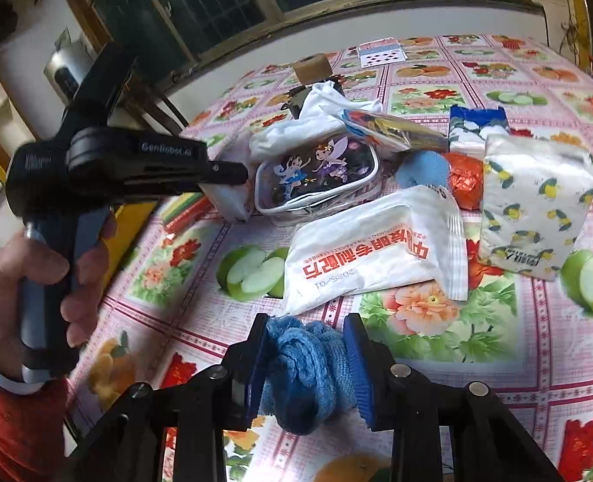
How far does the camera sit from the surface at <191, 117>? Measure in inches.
Roughly 67.3 inches.
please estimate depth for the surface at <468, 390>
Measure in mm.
60 millimeters.
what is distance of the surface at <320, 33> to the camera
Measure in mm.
Somewhere near 1071 millimeters.
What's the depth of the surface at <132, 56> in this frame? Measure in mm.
It's about 119 millimeters away.
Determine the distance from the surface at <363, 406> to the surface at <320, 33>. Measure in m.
Straight line: 1.503 meters.
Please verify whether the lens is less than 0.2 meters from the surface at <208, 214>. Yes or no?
No.
